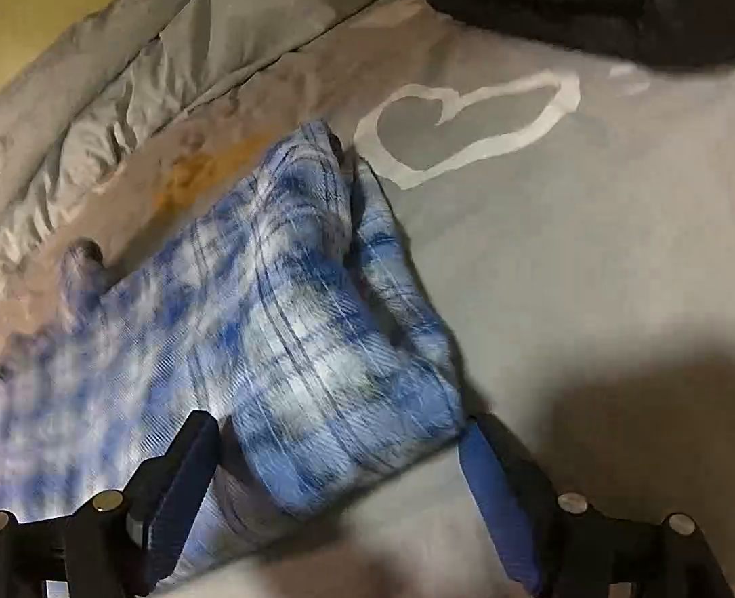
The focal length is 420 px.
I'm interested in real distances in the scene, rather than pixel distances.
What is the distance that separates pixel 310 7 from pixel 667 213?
1.781 ft

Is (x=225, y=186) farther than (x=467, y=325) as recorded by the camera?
Yes

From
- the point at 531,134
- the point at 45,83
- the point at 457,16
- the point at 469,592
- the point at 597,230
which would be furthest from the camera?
the point at 45,83

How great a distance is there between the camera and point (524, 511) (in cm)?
7.0

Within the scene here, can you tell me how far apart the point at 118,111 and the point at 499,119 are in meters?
0.52

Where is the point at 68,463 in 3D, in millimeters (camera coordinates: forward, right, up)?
(160, -150, -83)

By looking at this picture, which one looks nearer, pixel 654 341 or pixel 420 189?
pixel 654 341

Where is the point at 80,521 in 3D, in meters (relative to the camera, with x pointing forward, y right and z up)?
(0.058, -0.055, -0.043)

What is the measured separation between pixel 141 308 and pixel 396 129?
0.613 ft

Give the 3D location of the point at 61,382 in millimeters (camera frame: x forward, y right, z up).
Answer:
(216, -200, -54)

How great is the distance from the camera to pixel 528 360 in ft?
0.43

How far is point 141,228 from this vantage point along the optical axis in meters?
0.35

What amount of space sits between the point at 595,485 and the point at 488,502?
41mm

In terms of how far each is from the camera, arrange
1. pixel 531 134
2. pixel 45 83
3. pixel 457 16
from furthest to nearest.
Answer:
pixel 45 83 > pixel 457 16 > pixel 531 134

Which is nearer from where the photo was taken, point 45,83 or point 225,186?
point 225,186

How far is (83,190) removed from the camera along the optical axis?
1.678 ft

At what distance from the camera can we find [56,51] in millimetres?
452

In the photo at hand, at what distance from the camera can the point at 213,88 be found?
0.50 metres

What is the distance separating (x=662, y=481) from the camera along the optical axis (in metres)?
0.09

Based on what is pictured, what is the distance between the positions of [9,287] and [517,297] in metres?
0.77

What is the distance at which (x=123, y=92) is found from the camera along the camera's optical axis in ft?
1.55

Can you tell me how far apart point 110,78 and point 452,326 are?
63.2 centimetres

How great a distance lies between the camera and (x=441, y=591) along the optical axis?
9.9 cm
